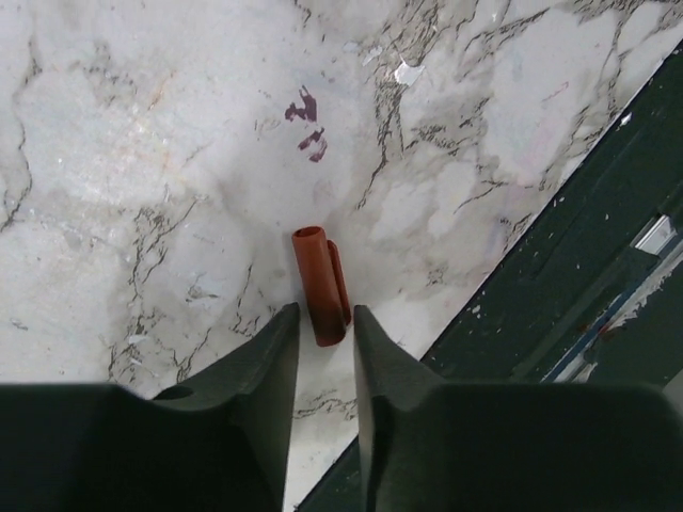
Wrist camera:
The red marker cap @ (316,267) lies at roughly 0.132 m from the camera.
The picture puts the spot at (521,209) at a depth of 0.154 m.
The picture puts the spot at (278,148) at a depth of 0.128 m.
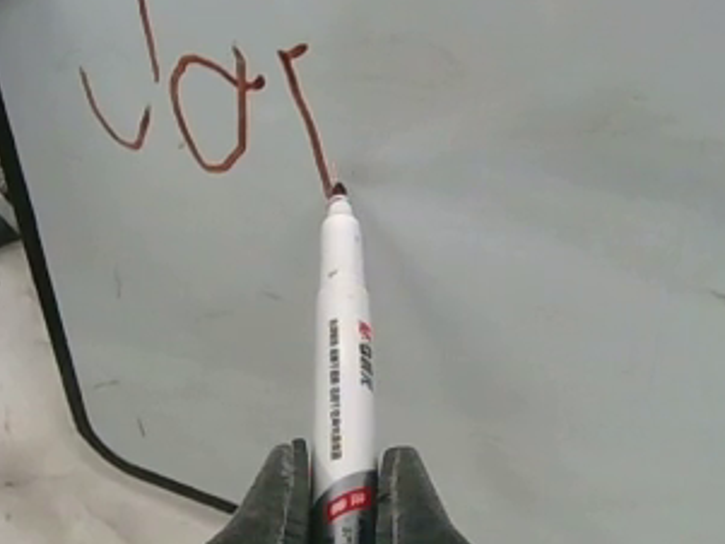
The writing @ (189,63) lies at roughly 0.203 m from the camera.
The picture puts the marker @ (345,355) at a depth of 0.153 m.
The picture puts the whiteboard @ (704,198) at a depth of 0.174 m.
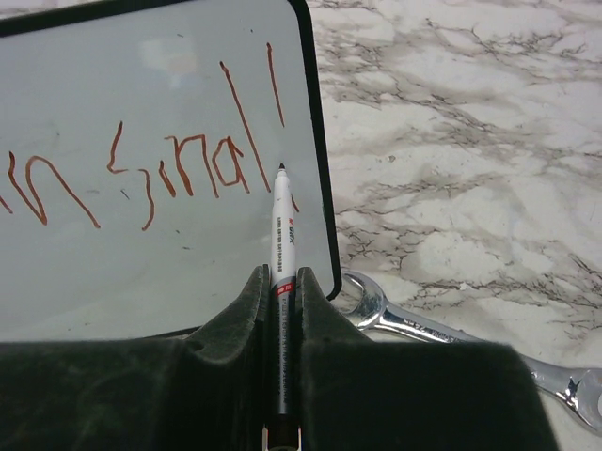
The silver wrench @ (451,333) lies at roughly 0.276 m from the camera.
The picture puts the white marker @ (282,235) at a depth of 0.151 m.
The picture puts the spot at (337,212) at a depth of 0.329 m.
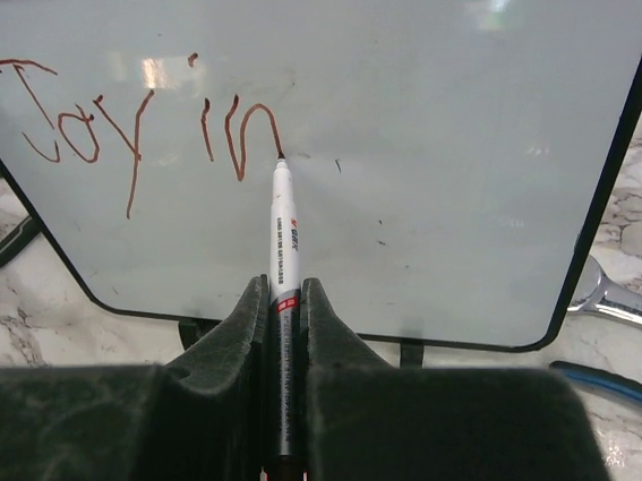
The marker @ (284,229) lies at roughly 0.155 m from the camera.
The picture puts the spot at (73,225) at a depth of 0.257 m.
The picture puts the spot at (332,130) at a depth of 0.177 m.
